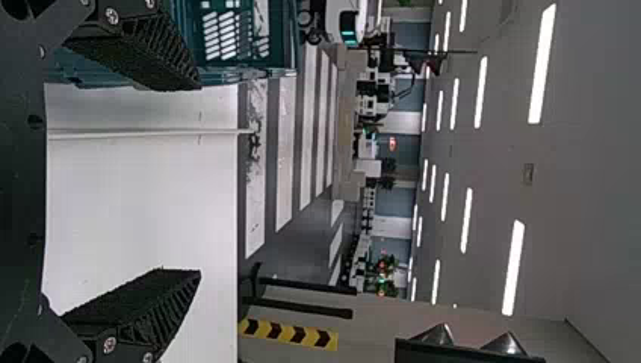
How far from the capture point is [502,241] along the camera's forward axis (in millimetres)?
4360

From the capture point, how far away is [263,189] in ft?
9.632

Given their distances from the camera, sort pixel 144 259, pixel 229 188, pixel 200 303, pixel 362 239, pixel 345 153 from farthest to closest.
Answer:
pixel 362 239, pixel 345 153, pixel 229 188, pixel 200 303, pixel 144 259

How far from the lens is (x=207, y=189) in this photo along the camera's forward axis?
1.897ft

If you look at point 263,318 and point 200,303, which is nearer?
point 200,303

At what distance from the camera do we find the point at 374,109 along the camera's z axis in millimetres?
9271

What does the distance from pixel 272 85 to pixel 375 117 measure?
751.0cm

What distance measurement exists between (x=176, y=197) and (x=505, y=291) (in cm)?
454.3

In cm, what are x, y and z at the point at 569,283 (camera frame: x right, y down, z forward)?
(214.1, 89.4, 279.7)

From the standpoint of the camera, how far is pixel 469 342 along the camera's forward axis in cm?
248.3

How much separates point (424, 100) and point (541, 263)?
9.207 metres

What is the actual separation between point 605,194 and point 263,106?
9.056 ft

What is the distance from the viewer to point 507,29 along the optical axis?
4.885 meters

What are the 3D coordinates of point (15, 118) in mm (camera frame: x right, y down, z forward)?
(-108, -22, 115)

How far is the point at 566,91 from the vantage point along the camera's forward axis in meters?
3.112

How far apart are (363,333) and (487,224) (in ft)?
11.150

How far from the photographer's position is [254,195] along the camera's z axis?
273.7 cm

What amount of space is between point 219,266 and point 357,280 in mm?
9369

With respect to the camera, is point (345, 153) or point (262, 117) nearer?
point (262, 117)

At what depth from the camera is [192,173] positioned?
0.527m

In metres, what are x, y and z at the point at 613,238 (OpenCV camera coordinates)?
(2.105, 0.420, 2.339)

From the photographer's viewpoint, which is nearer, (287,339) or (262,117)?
(287,339)

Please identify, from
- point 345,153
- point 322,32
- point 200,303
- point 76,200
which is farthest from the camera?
point 345,153
